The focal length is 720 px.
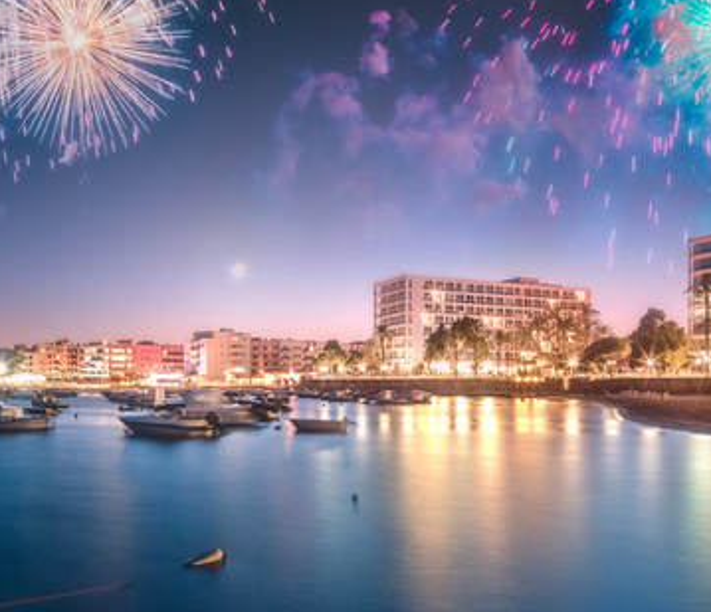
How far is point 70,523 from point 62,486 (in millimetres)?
8393

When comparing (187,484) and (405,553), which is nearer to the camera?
(405,553)

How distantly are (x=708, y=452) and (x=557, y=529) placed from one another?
2502 cm

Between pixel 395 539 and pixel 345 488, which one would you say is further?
pixel 345 488

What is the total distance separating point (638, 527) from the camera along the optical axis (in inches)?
803

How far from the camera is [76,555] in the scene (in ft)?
55.8

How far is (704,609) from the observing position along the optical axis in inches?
503

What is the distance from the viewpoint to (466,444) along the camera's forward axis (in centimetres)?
4539

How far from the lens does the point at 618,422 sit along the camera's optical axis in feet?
224

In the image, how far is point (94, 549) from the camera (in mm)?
17662

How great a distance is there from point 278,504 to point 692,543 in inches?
506

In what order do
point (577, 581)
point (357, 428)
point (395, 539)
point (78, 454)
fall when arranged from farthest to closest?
point (357, 428) > point (78, 454) > point (395, 539) > point (577, 581)

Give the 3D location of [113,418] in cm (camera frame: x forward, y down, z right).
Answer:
(7495, 1178, -2498)

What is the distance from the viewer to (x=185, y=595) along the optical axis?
13.9 metres

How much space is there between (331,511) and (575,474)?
13890 millimetres

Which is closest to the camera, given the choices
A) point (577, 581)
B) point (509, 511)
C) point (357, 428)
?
point (577, 581)

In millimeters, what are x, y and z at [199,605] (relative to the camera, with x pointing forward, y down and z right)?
(13261, 5465, -2846)

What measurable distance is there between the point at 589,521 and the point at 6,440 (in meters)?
41.7

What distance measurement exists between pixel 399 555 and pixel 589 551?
467cm

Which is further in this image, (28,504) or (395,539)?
(28,504)

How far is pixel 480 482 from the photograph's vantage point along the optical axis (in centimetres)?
2914

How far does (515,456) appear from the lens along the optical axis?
3906 centimetres

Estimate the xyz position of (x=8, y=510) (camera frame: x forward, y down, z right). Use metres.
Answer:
(23.31, 6.57, -11.11)
